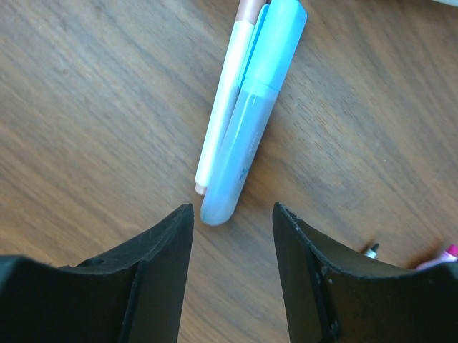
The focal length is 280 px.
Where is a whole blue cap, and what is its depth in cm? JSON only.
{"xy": [282, 19], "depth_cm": 12.7}
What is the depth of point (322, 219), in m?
0.172
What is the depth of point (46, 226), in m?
0.184
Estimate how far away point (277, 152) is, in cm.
16.2
